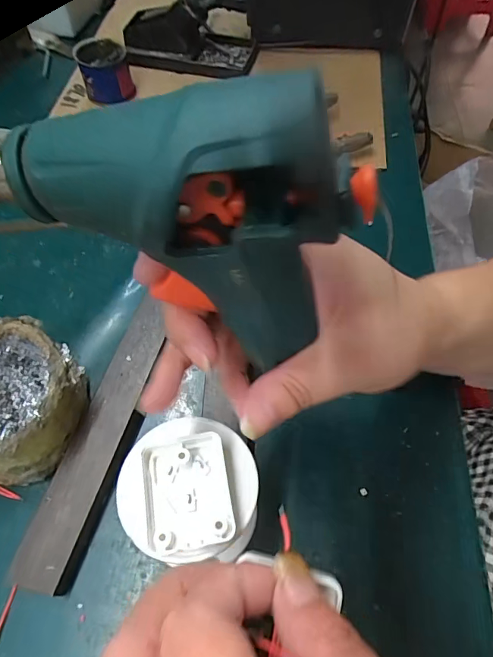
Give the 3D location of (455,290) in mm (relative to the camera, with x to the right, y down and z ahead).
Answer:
(104, -19, 212)

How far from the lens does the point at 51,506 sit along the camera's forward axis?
9.73 inches

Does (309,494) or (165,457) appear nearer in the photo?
(165,457)

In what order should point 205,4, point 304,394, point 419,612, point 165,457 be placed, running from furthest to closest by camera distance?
1. point 205,4
2. point 419,612
3. point 165,457
4. point 304,394

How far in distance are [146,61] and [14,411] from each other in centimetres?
42.3

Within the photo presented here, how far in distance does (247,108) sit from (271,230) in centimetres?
2.9

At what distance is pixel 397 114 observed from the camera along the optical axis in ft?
1.86

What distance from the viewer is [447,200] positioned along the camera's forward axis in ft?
2.21

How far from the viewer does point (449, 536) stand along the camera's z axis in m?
0.25

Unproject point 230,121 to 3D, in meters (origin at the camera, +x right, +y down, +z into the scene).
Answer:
(-0.004, -0.051, 0.105)

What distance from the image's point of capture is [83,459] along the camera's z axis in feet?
0.85

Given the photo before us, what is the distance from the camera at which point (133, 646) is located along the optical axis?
0.12 metres

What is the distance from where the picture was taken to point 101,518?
0.846 ft

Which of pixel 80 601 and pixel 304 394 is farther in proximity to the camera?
pixel 80 601

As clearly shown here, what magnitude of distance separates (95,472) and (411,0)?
737mm

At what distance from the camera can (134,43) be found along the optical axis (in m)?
0.47

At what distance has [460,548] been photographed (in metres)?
0.25

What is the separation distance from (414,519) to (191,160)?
245 mm

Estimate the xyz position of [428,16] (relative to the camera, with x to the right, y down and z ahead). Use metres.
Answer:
(0.313, -0.536, 0.735)

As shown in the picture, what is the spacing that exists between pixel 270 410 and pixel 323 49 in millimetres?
522

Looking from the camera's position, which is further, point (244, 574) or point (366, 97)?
point (366, 97)

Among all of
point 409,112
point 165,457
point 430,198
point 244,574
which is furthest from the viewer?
point 430,198

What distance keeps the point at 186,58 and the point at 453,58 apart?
2296 millimetres
